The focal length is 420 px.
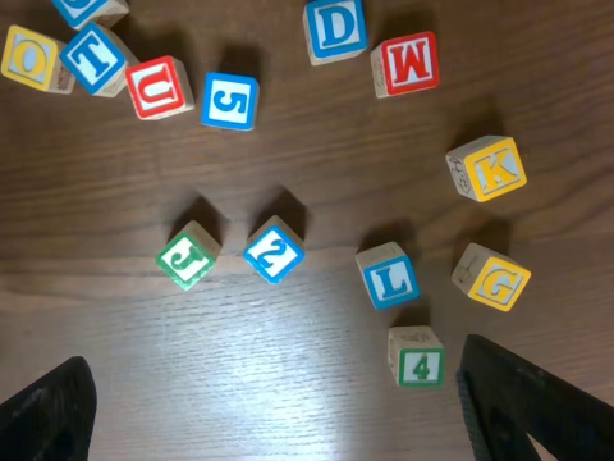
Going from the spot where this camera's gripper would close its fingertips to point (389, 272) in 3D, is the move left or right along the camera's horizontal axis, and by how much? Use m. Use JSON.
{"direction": "right", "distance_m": 0.062}

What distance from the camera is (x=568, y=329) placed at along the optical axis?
32.2 centimetres

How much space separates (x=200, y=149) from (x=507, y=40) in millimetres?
205

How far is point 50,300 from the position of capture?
11.67 inches

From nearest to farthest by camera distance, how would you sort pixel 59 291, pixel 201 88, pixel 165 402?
pixel 201 88
pixel 59 291
pixel 165 402

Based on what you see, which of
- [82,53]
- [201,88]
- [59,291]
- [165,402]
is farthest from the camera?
[165,402]

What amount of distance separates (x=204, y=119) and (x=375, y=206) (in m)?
0.128

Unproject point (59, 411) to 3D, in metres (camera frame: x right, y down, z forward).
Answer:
(-0.048, 0.035, 0.076)

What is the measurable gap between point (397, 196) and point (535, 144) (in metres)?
0.094

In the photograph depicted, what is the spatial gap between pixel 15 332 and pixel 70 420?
0.944ft

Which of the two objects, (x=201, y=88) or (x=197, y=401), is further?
(x=197, y=401)

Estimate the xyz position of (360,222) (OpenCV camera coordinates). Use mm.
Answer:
(36, -6, 293)

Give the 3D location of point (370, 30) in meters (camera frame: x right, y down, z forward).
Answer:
(0.039, -0.125, 0.262)

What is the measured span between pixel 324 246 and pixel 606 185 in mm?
191

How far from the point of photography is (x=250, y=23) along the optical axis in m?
0.257

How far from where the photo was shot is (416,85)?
243 millimetres

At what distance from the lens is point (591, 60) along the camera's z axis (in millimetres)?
275

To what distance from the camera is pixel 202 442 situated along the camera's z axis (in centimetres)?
33.5

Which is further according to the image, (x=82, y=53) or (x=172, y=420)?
(x=172, y=420)

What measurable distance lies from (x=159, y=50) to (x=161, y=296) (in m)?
0.171

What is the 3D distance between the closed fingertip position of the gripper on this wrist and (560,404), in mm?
56

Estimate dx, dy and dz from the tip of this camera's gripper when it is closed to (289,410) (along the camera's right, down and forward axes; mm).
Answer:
(-4, 109, 236)

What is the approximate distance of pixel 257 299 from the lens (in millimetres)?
305

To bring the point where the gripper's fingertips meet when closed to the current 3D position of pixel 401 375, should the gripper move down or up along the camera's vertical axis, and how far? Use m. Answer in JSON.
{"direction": "down", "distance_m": 0.065}

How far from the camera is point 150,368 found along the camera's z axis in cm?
31.5

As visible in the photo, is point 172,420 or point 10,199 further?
point 172,420

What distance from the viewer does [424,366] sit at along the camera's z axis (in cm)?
29.1
